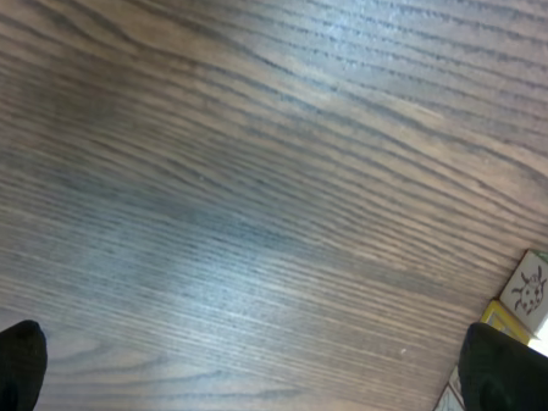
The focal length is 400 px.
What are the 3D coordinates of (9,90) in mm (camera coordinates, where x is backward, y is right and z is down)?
(-147, -103, -45)

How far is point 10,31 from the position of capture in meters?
0.138

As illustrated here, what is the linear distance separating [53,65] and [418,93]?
14.4cm

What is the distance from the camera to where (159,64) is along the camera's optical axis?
149 mm

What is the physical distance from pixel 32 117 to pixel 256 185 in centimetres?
9.6

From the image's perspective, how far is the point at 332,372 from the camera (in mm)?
225

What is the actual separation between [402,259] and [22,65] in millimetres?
184

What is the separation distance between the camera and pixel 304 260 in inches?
7.55

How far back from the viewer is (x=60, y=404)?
0.217m

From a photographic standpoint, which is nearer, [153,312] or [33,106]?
[33,106]

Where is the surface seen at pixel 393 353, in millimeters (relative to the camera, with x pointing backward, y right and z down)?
(-223, 65, 81)

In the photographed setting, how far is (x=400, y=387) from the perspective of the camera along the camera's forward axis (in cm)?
23.5

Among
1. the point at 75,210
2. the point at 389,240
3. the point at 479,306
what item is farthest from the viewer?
the point at 479,306

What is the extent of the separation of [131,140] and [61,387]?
0.151m

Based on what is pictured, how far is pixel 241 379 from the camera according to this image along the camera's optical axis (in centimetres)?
22.1

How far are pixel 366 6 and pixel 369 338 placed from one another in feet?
0.529

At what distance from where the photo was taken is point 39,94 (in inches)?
5.84

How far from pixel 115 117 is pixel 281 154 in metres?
0.069

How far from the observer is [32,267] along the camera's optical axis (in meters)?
0.180

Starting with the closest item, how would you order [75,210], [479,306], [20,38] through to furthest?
[20,38], [75,210], [479,306]

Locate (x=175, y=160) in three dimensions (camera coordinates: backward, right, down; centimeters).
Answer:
(-16.5, -4.2, -1.9)

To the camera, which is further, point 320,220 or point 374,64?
point 320,220
